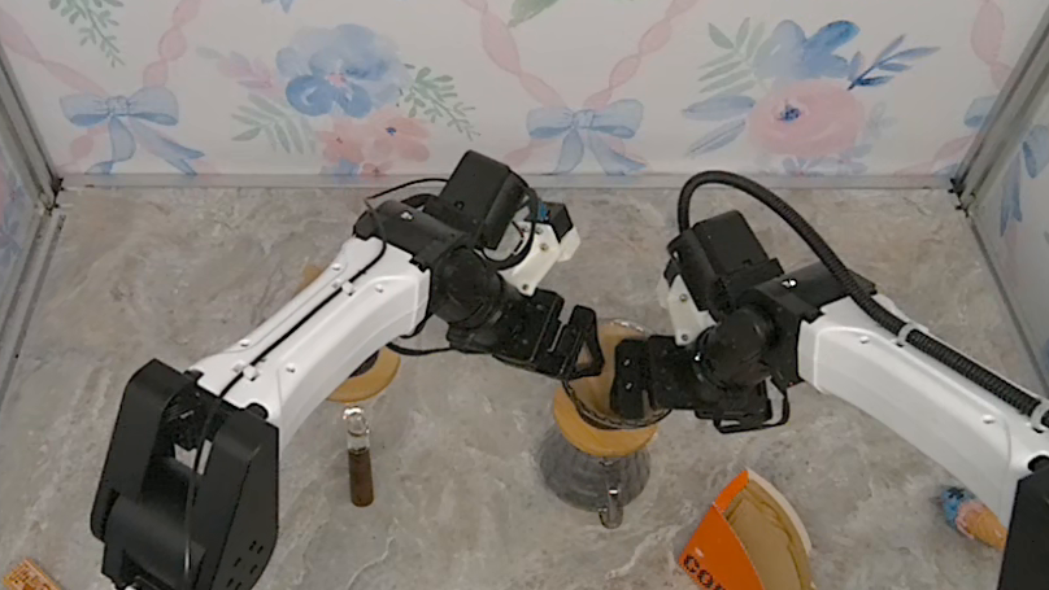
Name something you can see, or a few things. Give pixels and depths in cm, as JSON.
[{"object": "orange coffee filter pack", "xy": [753, 559], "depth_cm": 86.5}]
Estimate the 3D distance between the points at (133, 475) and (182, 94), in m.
0.74
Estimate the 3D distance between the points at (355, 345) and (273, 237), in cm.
61.3
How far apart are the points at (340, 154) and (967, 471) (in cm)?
87.6
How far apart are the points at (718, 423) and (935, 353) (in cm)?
23.0
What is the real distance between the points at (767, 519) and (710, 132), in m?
0.56
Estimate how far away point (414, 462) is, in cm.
99.0
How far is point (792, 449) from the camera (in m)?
1.00
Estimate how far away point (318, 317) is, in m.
0.61
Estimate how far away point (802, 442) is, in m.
1.01
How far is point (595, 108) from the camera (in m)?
1.21
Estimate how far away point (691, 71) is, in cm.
116.4
